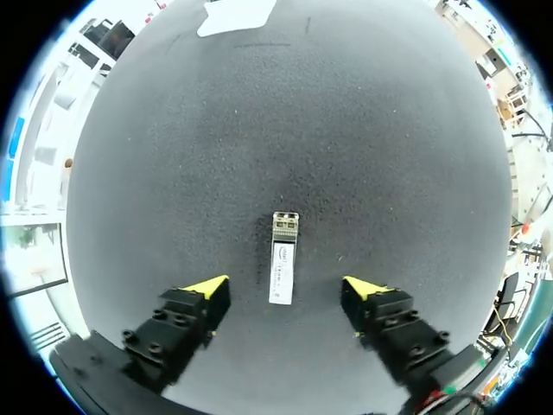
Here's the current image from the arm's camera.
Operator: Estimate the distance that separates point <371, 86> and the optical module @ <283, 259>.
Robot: 14.3 centimeters
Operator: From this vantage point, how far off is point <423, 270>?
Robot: 10.1 centimeters
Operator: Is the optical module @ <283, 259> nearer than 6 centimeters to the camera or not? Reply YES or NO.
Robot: NO
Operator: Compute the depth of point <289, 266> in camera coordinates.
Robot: 9.9 centimeters
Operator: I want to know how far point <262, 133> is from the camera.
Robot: 10.9 centimeters
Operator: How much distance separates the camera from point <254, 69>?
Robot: 11.1 centimeters
